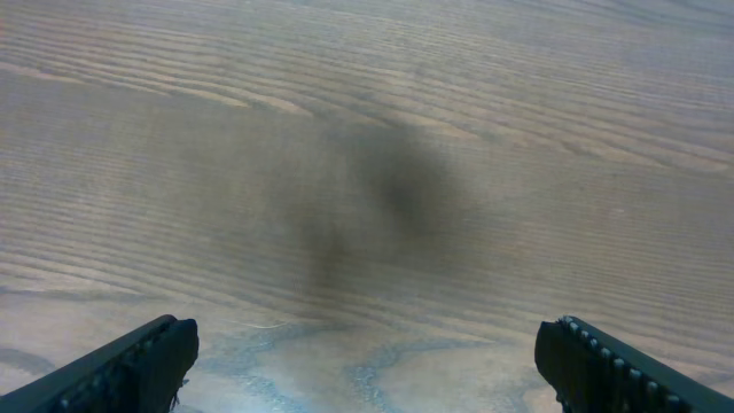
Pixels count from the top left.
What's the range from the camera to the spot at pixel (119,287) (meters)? 0.279 meters
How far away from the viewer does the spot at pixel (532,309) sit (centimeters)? 29.4 centimeters
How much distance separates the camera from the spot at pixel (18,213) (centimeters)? 29.5 centimeters
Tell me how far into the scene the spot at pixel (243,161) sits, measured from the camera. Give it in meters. 0.327 meters
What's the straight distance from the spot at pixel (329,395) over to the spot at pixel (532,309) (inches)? 6.7 inches
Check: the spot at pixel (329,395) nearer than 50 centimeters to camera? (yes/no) Yes
